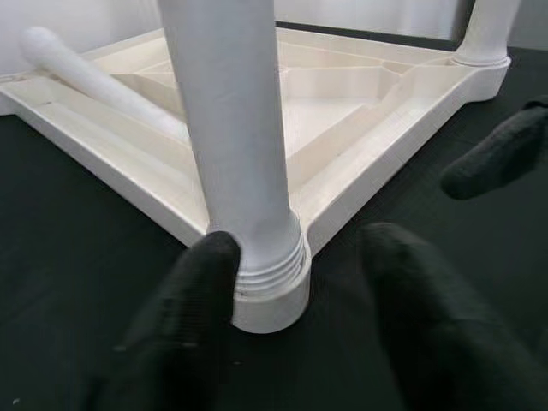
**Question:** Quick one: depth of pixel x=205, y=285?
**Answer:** 7.3 centimeters

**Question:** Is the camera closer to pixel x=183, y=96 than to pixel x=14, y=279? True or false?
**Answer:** true

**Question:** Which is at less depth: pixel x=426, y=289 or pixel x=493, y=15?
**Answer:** pixel x=426, y=289

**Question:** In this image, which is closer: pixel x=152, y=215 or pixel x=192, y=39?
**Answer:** pixel x=192, y=39

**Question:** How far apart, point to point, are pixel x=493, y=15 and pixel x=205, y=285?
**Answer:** 38.3 centimeters

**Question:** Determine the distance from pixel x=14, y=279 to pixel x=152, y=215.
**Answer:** 9.9 centimeters

